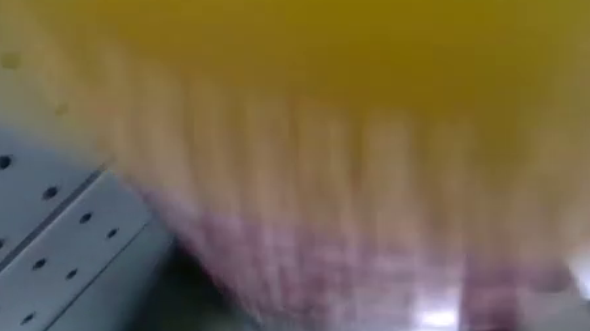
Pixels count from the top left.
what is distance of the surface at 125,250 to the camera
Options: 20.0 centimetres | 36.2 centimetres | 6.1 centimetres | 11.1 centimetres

20.0 centimetres

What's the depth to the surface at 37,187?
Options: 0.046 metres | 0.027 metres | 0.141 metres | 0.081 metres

0.141 metres

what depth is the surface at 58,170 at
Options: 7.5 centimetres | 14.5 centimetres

14.5 centimetres

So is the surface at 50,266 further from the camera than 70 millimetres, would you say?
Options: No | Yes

Yes

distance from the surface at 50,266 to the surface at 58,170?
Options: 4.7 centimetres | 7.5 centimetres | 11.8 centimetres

4.7 centimetres

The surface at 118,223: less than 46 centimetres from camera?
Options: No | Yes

Yes

